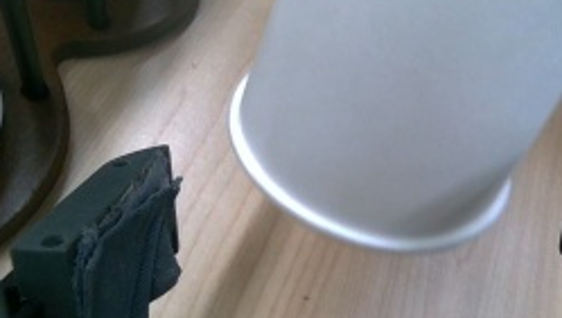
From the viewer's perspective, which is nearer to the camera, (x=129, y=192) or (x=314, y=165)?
(x=129, y=192)

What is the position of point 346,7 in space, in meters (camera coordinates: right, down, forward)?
(0.011, -0.026, 0.083)

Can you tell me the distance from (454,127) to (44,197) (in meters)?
0.134

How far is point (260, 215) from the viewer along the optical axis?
0.183 m

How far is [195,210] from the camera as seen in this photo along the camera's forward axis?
177 millimetres

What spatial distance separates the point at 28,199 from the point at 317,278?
97 mm

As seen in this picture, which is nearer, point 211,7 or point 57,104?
point 57,104

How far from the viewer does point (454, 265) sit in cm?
19.0

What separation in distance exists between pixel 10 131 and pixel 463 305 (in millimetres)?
171

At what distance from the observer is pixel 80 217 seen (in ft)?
0.239

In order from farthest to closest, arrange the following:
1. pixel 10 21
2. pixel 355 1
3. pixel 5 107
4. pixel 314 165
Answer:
pixel 5 107
pixel 10 21
pixel 314 165
pixel 355 1

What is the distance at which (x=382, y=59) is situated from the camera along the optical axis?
84 mm

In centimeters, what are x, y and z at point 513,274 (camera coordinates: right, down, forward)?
(9.6, 4.8, 19.4)

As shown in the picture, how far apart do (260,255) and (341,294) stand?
0.032 meters

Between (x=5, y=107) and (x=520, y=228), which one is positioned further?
(x=520, y=228)

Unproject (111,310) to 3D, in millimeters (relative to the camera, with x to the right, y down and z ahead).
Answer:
(-25, 23, 75)

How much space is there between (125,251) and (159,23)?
5.68 inches

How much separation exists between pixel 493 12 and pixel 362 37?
0.070 feet

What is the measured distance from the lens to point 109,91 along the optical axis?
0.635 feet

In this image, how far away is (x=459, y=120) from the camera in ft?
0.285

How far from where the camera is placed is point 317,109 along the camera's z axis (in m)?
0.096

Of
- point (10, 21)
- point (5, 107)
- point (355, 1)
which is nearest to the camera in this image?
point (355, 1)

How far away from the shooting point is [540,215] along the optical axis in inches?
8.34
